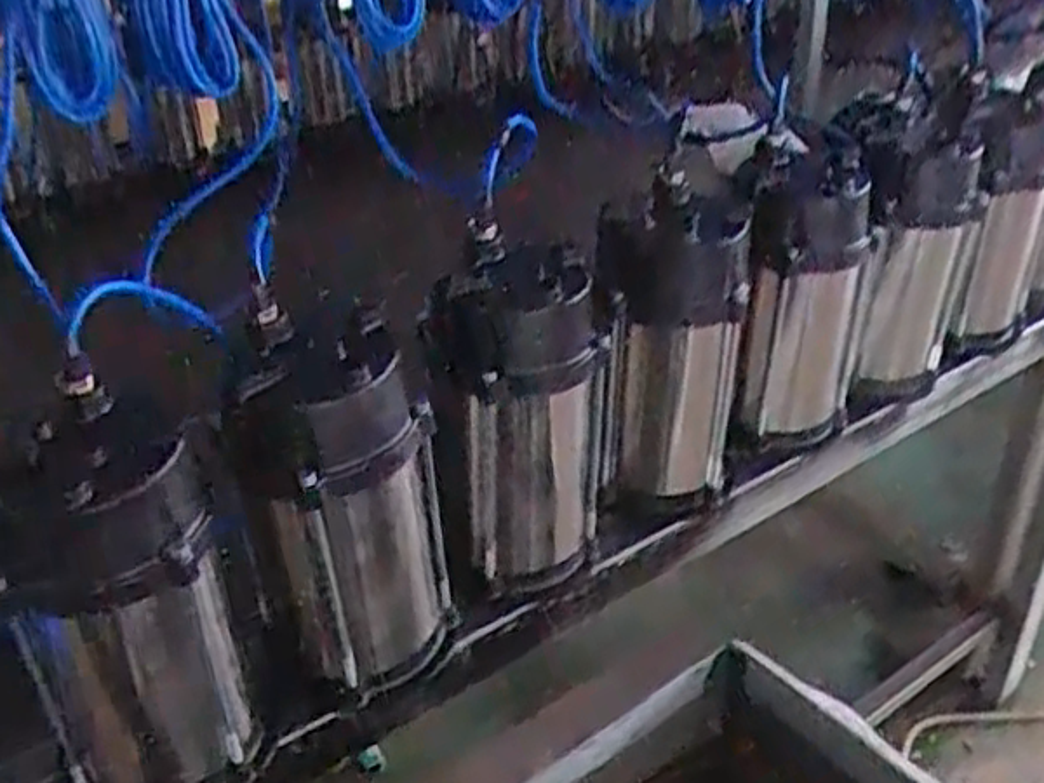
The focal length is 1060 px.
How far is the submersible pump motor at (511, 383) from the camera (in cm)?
79.2
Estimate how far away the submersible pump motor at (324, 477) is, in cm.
71.0
